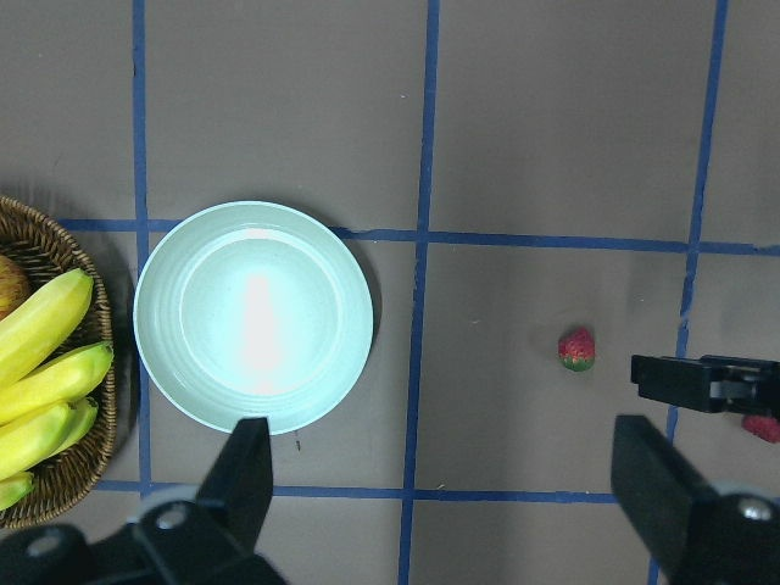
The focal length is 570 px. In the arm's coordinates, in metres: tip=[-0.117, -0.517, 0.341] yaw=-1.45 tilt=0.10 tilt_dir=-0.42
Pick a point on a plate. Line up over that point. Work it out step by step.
Plate: at (252, 316)
Going straight down, the gripper lands at: (402, 290)
Gap right in the picture ~ -0.128 m
Gap up in the picture ~ -0.020 m
Picture right, in the arm's axes = (cos(yaw), sin(yaw)) = (cos(-1.45), sin(-1.45)) = (0.121, -0.993)
Picture up, in the arm's axes = (-sin(yaw), cos(yaw)) = (0.993, 0.121)
Move = gap right * picture right + gap up * picture up = -0.128 * (0.121, -0.993) + (-0.020) * (0.993, 0.121) = (-0.035, 0.125) m
Target = tip + move = (-0.117, -0.517) + (-0.035, 0.125) = (-0.152, -0.392) m
Distance to move = sqrt((-0.035)**2 + 0.125**2) = 0.130 m
Lined up to begin with (within 0.02 m)? 0.130 >= 0.02, so no
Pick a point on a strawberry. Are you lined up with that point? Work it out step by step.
Strawberry: at (575, 346)
Going straight down, the gripper lands at: (402, 290)
Gap right in the picture ~ 0.146 m
Gap up in the picture ~ -0.049 m
Picture right, in the arm's axes = (cos(yaw), sin(yaw)) = (cos(-1.45), sin(-1.45)) = (0.121, -0.993)
Picture up, in the arm's axes = (-sin(yaw), cos(yaw)) = (0.993, 0.121)
Move = gap right * picture right + gap up * picture up = 0.146 * (0.121, -0.993) + (-0.049) * (0.993, 0.121) = (-0.031, -0.151) m
Target = tip + move = (-0.117, -0.517) + (-0.031, -0.151) = (-0.148, -0.668) m
Distance to move = sqrt((-0.031)**2 + (-0.151)**2) = 0.154 m
Lined up (within 0.02 m)? 0.154 >= 0.02, so no
